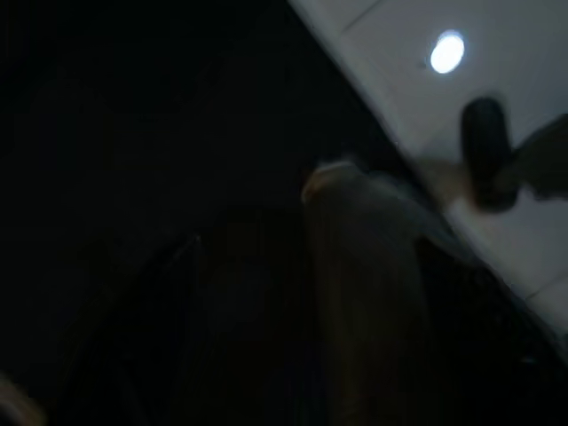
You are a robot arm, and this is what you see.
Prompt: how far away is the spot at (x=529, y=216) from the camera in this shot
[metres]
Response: About 0.586 m.

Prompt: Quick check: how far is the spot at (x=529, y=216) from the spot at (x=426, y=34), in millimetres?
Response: About 336 mm.

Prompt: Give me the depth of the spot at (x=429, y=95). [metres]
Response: About 0.551 m.

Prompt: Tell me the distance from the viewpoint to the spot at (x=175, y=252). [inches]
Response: About 3.8 in.

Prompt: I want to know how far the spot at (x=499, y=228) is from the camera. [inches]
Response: About 23.2 in.

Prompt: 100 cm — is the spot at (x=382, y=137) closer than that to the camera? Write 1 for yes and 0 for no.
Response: 1

